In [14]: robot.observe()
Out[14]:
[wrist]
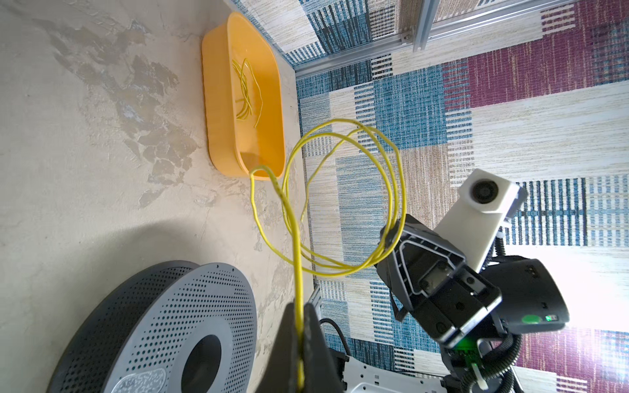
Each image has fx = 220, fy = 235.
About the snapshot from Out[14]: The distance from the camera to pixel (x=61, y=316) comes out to 18 cm.
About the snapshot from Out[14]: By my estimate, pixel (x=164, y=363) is 20 cm from the camera.
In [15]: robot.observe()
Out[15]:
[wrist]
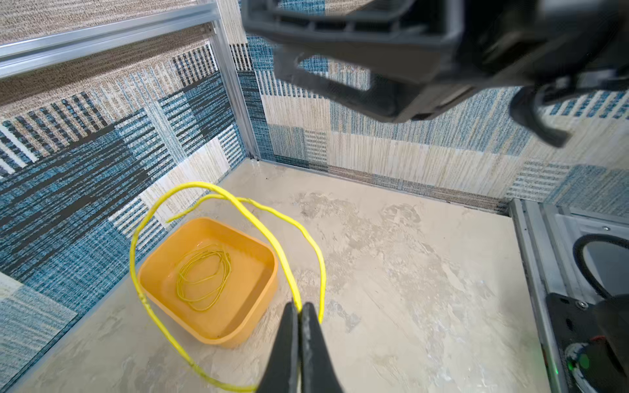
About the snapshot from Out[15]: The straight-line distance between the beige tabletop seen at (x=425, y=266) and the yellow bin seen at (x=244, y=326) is 33 cm.
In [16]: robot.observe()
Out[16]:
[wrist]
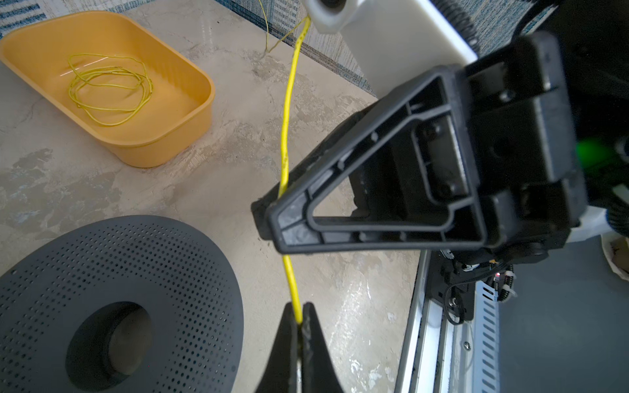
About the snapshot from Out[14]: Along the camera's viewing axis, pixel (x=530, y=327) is 22 cm out.
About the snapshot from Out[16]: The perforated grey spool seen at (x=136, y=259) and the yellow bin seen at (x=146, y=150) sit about 13 cm from each other.
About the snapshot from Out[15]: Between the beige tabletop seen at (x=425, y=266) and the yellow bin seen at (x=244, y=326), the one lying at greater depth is the beige tabletop.
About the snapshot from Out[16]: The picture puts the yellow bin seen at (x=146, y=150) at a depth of 27 cm.
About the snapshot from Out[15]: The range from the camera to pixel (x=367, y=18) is 7 cm.
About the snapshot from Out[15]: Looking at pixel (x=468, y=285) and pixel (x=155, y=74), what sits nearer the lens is pixel (x=468, y=285).
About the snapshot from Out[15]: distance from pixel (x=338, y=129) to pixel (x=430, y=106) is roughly 50 cm
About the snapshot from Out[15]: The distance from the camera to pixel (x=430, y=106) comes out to 10 cm.
